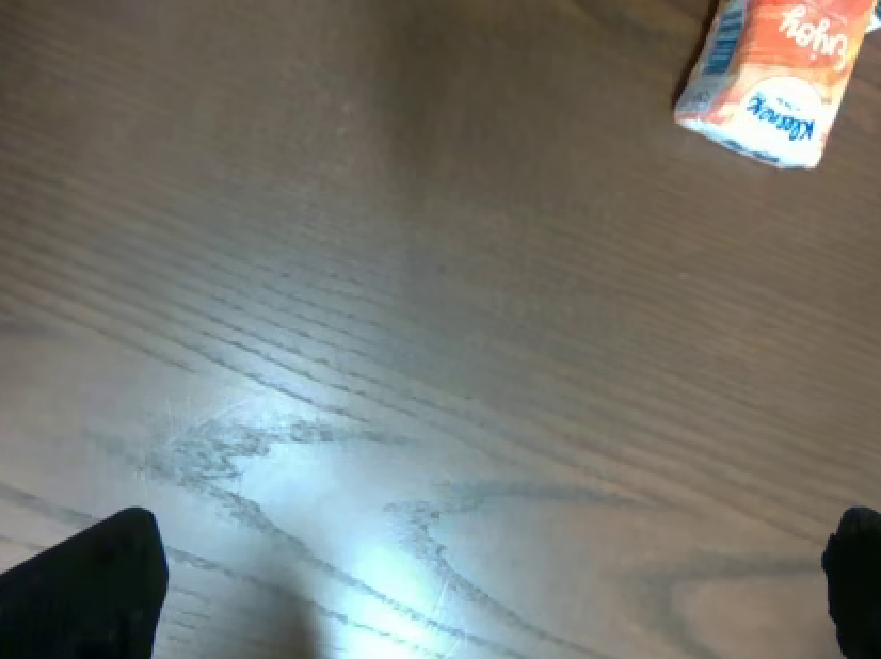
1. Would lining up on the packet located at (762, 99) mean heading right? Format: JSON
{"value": true}
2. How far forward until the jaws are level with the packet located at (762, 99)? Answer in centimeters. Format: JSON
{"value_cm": 18.8}
